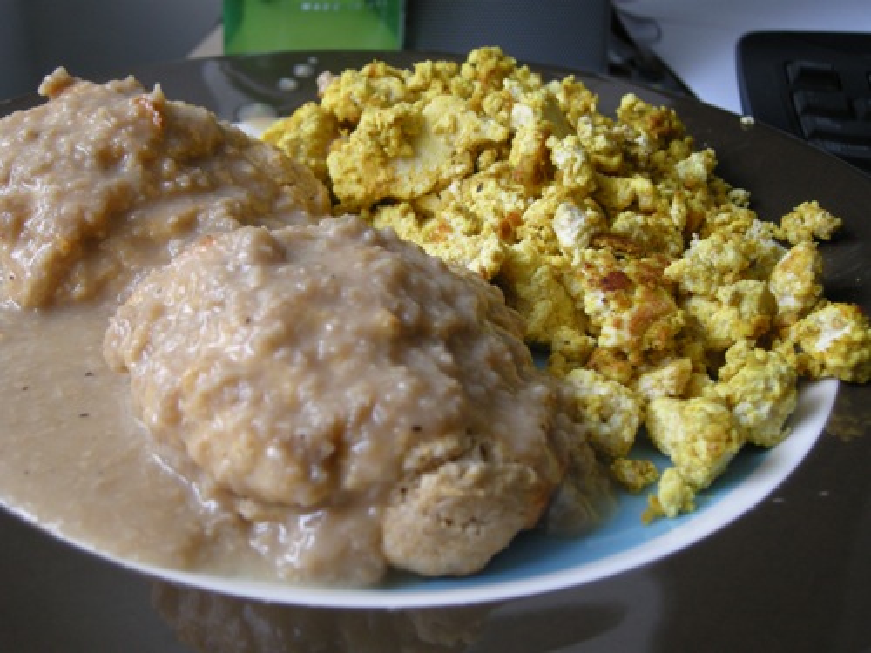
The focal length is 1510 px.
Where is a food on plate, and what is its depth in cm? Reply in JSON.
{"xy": [352, 401], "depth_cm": 26.0}
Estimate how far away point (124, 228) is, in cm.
32.1
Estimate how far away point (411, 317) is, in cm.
27.5
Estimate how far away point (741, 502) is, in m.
0.279
